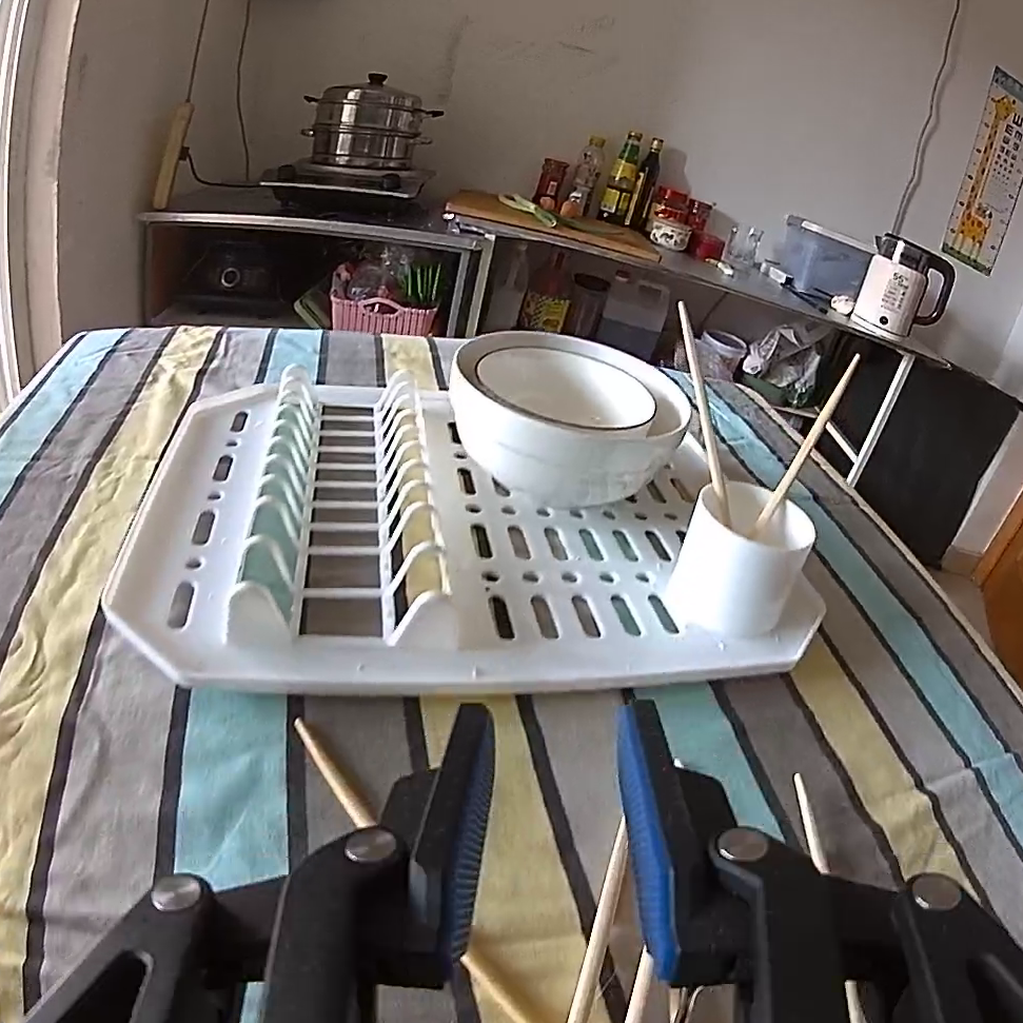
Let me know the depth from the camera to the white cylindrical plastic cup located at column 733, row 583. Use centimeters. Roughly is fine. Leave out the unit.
33
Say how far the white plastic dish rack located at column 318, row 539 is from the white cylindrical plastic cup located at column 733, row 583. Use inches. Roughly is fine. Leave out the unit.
9
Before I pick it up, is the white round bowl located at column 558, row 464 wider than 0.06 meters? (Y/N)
Y.
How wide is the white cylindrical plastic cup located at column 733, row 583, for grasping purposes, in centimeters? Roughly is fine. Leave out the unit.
6
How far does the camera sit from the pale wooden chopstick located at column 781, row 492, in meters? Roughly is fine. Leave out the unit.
0.35
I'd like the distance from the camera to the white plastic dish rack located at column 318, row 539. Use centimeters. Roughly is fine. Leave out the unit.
34
